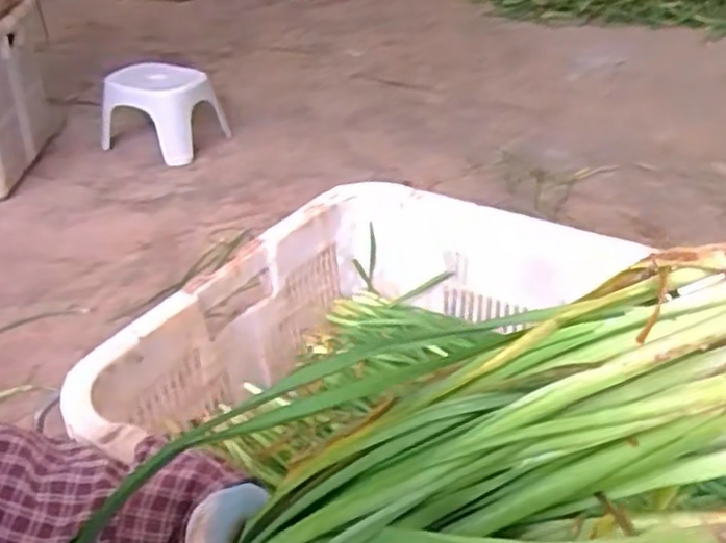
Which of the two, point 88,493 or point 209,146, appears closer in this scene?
point 88,493

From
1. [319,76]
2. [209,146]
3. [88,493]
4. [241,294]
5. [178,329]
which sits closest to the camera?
[88,493]

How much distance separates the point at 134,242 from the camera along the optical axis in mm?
1474

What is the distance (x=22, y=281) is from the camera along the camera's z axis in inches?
55.03

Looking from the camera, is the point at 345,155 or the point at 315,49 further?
the point at 315,49

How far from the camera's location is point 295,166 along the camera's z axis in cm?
179.8

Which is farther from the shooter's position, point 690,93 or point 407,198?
point 690,93

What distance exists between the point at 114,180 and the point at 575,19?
1.835 m

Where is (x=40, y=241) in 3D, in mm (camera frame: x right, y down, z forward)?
(-638, -59, 1464)

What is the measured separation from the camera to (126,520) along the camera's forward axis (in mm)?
372

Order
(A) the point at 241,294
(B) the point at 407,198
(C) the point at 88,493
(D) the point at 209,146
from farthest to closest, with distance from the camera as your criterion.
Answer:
(D) the point at 209,146, (B) the point at 407,198, (A) the point at 241,294, (C) the point at 88,493

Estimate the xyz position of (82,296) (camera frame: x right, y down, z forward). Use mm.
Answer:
(-506, 46, 1338)

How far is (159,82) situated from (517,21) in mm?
1456

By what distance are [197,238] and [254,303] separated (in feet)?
2.541

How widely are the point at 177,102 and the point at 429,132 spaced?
664 mm

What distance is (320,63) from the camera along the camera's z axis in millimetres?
2413

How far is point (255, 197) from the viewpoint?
65.06 inches

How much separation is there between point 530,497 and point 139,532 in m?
0.223

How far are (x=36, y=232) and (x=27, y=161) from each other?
0.319 m

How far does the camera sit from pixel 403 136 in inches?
77.53

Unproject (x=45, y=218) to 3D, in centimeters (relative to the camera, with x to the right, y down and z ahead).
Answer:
(-66.7, -11.0, 155.7)

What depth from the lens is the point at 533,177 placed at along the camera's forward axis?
5.793ft

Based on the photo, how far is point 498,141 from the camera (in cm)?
189.3
